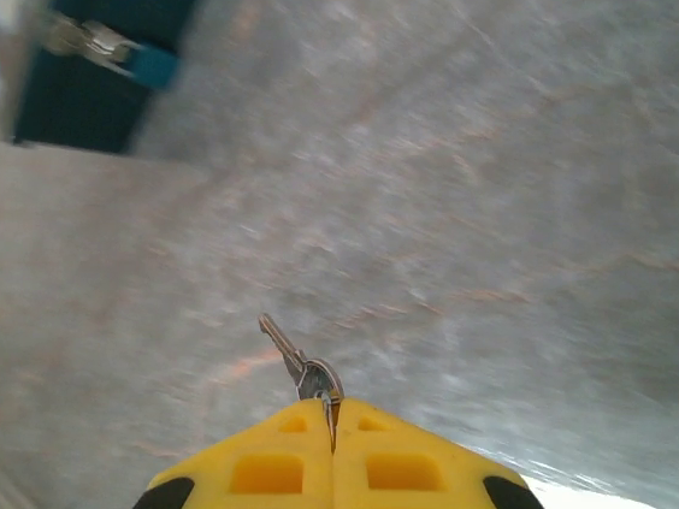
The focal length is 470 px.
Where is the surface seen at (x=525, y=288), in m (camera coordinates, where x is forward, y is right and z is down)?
(0.148, 0.058, 0.011)

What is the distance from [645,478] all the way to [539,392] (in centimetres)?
3.3

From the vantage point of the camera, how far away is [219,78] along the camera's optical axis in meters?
0.255

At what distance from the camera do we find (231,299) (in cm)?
24.9

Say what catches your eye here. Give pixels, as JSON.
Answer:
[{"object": "key", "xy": [295, 357]}]

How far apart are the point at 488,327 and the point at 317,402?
0.086m

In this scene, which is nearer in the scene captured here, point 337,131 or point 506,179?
point 506,179

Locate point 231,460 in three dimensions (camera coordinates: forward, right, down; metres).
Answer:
(0.069, -0.016, 0.030)

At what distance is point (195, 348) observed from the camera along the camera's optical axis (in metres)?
0.273

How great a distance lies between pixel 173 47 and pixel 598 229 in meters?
0.252

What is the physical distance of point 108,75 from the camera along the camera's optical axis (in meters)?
0.271

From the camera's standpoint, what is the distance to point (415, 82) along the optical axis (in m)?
0.173

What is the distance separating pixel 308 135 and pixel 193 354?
0.482ft

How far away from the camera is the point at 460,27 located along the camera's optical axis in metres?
0.161

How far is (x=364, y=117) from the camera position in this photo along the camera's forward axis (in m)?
0.189

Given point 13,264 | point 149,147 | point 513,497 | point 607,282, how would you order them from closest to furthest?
1. point 513,497
2. point 607,282
3. point 149,147
4. point 13,264

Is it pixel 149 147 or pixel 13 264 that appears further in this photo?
pixel 13 264

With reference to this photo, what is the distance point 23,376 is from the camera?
49.3 centimetres
